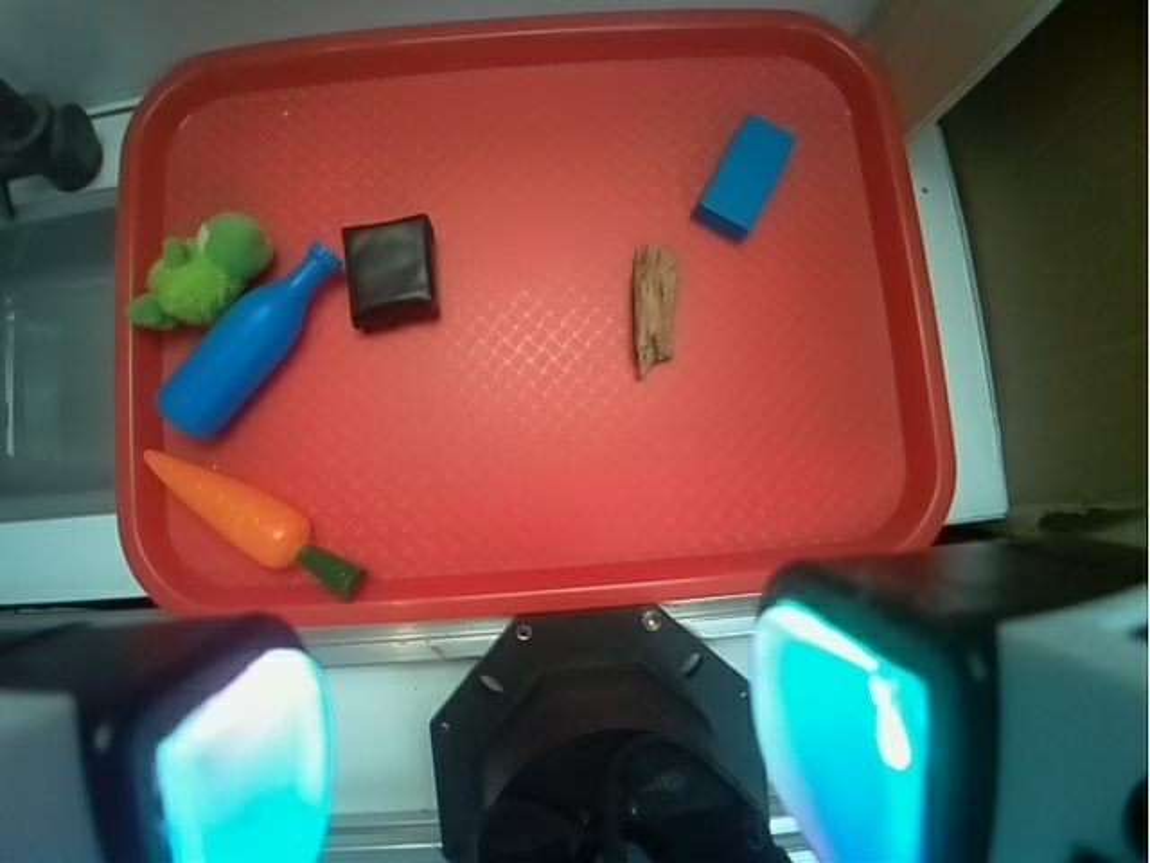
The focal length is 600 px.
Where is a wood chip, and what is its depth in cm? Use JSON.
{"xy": [653, 306], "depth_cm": 31.1}
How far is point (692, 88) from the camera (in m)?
0.329
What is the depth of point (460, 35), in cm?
31.5
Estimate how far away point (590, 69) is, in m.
0.330
